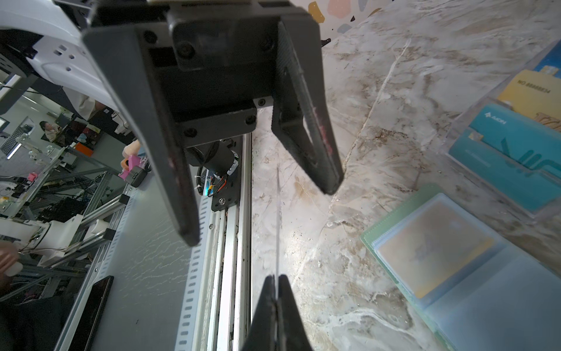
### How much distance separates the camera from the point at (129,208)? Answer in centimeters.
Depth: 63.8 cm.

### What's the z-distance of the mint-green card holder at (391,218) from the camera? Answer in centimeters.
Somewhere near 23.5 cm.

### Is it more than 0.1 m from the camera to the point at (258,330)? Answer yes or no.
No

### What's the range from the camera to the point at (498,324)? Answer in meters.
Around 0.160 m.

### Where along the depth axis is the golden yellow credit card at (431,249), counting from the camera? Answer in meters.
About 0.201 m from the camera.

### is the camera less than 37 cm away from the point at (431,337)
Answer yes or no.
Yes

